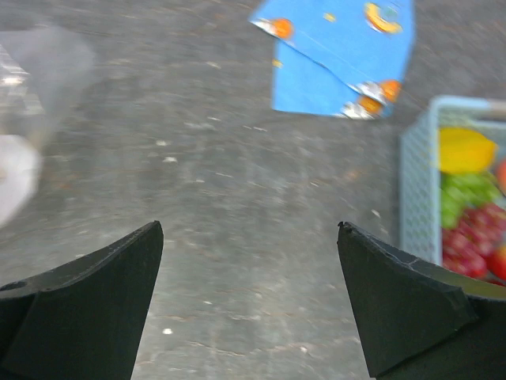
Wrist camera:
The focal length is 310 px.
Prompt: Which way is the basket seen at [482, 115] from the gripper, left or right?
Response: Confirmed: right.

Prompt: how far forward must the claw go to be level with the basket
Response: Roughly 20.0 centimetres ahead of the tips.

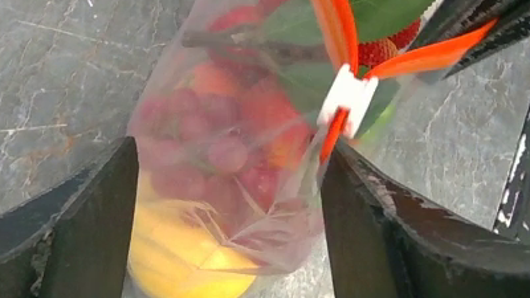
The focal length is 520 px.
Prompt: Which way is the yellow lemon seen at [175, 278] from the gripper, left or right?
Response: Confirmed: left.

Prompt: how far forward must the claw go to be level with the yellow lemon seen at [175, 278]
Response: Roughly 0.6 centimetres ahead of the tips.

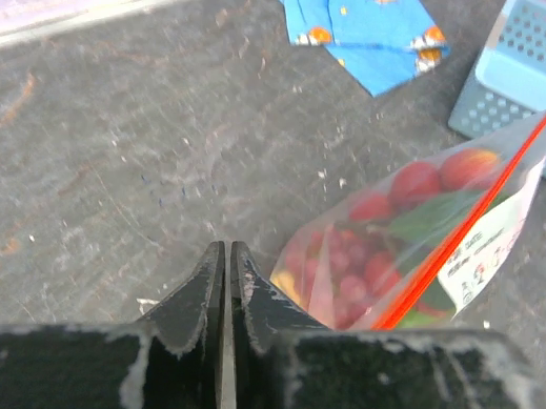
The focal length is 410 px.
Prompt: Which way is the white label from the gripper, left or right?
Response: Confirmed: right.

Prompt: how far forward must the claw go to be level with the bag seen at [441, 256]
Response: Roughly 2.6 centimetres ahead of the tips.

